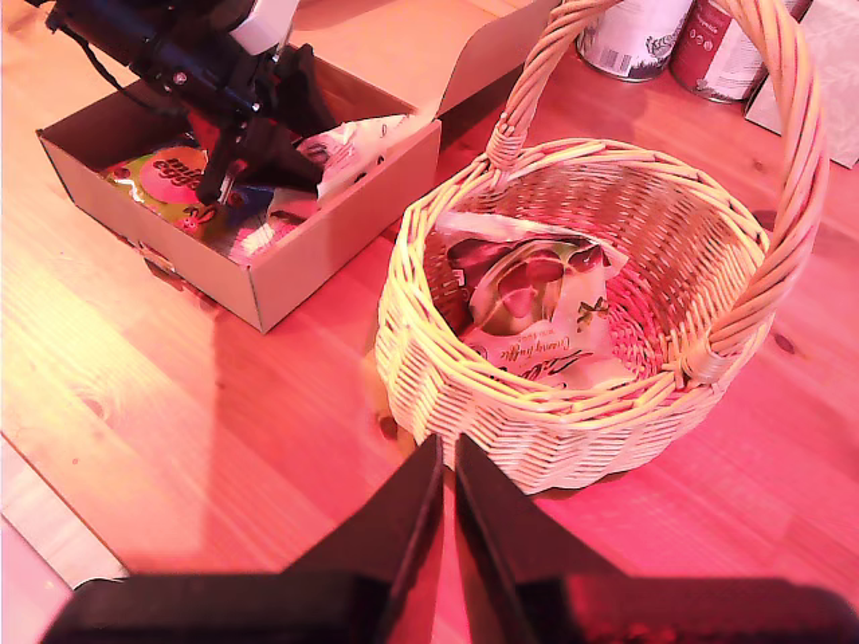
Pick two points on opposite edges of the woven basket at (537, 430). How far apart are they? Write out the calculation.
Actual size ≈ 17.6 cm
Edge pixels: (489, 144), (762, 344)
Size in pixels = sqrt((762 - 489)^2 + (344 - 144)^2) = 338 px
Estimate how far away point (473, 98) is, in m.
0.597
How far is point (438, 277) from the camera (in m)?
0.348
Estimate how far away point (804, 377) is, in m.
0.437
